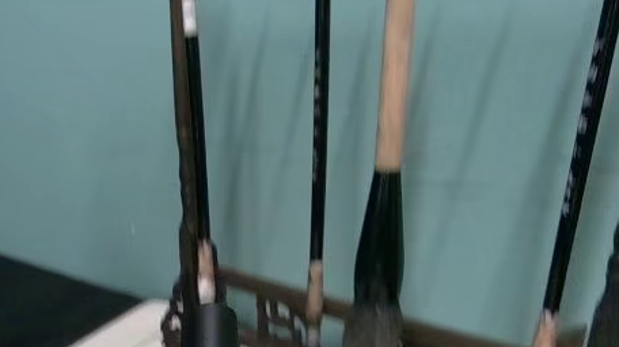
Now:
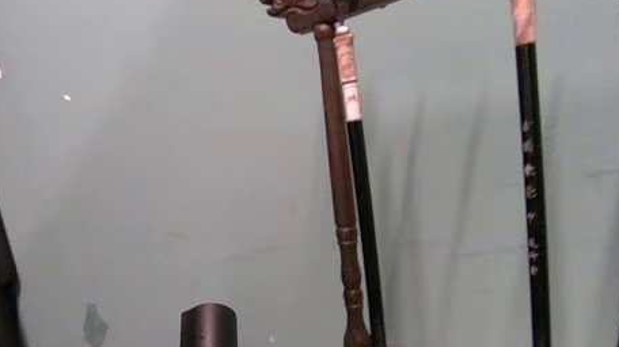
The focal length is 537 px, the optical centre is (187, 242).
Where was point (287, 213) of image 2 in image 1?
[149, 113]
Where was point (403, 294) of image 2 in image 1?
[242, 193]
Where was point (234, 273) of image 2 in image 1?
[101, 167]
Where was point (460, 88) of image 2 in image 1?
[299, 11]
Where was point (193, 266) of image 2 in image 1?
[64, 158]
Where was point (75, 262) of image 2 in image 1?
out of view
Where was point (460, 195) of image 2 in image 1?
[292, 109]
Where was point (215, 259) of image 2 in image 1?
[84, 153]
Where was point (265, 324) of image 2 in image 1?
[127, 216]
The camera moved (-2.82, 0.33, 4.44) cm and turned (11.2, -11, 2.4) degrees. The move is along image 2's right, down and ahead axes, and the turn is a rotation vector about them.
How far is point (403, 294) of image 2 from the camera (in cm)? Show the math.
In image 1: (242, 193)
Lens distortion: small
Corrected for the turn = (242, 193) rotated by (-11.2, 11, -2.4) degrees = (350, 294)
Shift in x = 350 - 403 = -53 px
Pixels from centre = 350 - 187 = 163 px
Depth = (focal length * move right - pixels from centre * move ahead) / shift = (537 * (-2.82) - 163 * 4.44) / (-53) = (-1514.34 - 723.72) / (-53) = -2238.06 / (-53) = 42.2 cm
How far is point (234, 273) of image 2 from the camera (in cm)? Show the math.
In image 1: (101, 167)
Lens distortion: small
Corrected for the turn = (101, 167) rotated by (-11.2, 11, -2.4) degrees = (205, 274)
Shift in x = 205 - 234 = -29 px
Pixels from centre = 205 - 187 = 18 px
Depth = (focal length * move right - pixels from centre * move ahead) / shift = (537 * (-2.82) - 18 * 4.44) / (-29) = (-1514.34 - 79.92) / (-29) = -1594.26 / (-29) = 55.0 cm
